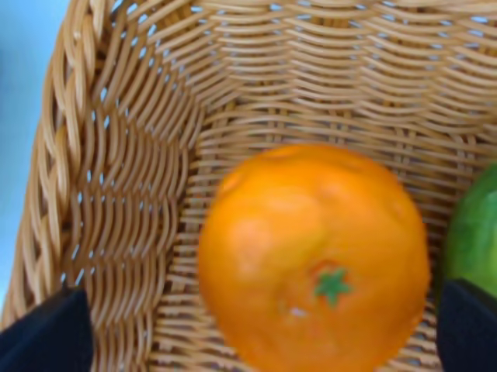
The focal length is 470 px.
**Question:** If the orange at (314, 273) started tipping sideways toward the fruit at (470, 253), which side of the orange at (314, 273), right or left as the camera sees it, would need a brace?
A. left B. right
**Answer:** B.

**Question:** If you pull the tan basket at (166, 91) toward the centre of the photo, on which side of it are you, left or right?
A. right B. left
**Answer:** A.

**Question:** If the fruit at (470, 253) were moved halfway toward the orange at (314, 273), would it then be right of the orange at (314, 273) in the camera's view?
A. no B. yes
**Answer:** B.

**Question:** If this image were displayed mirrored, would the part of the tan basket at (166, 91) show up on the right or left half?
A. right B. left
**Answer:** A.

